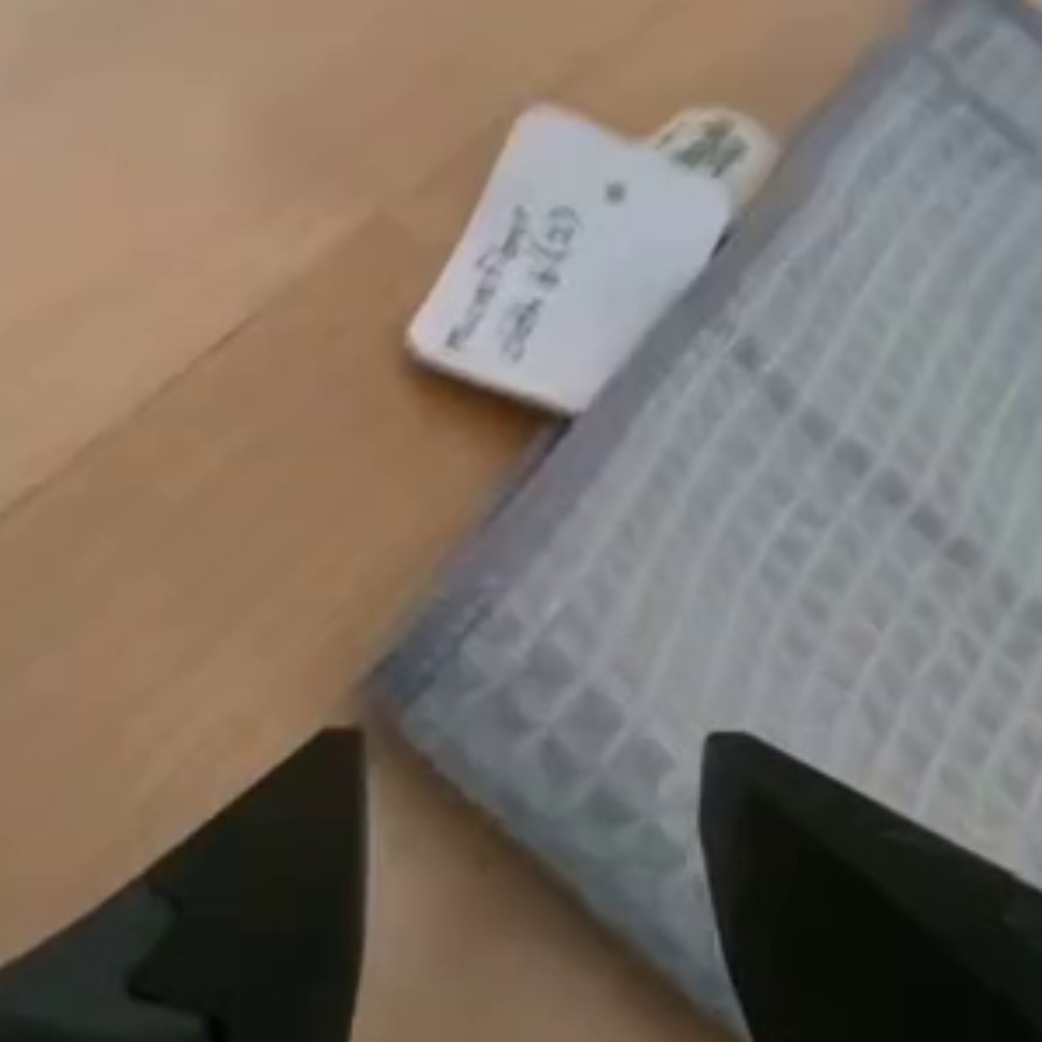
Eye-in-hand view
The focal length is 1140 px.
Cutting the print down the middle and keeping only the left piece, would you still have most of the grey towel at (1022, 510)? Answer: No
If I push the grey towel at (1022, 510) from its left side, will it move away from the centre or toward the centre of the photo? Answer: Away from the centre
